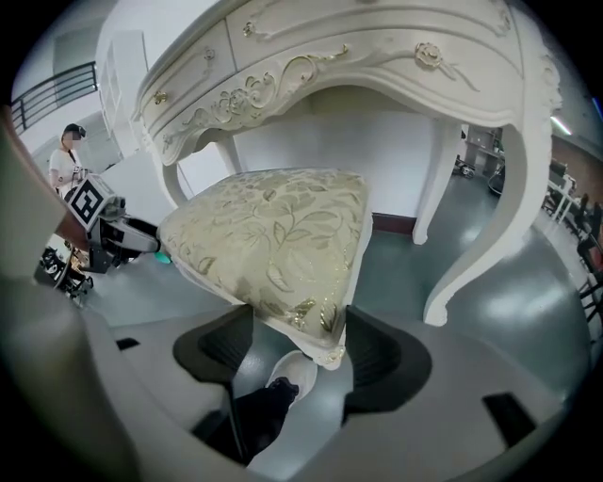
Camera-to-point (241, 137) range?
Along the camera's viewing axis, point (241, 137) is 59.6 cm out.
How far away from the viewer does point (409, 211) sit?
The distance between the lens and point (409, 211) is 56.2 cm.
Which one's further back, point (399, 265) or point (305, 233)?
Between point (305, 233) and point (399, 265), the one that lies farther from the camera is point (399, 265).
